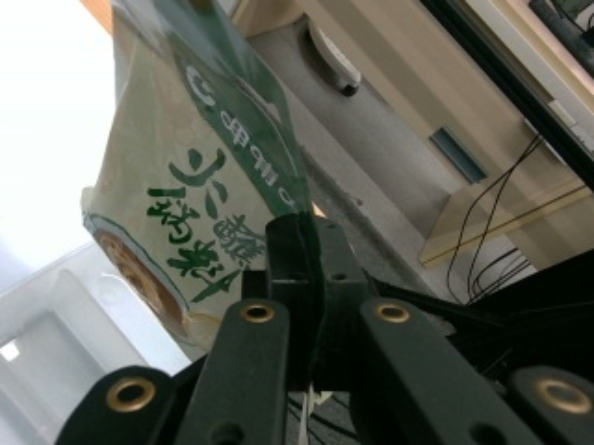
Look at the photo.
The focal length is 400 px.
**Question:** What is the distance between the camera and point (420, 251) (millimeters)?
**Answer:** 1631 mm

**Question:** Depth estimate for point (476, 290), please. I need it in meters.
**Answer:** 1.564 m

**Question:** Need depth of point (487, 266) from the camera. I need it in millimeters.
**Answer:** 1572 mm

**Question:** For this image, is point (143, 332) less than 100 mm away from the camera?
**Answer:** nope

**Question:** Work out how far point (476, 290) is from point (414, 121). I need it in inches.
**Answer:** 26.9 in

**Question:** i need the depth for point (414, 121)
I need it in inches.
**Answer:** 53.4 in

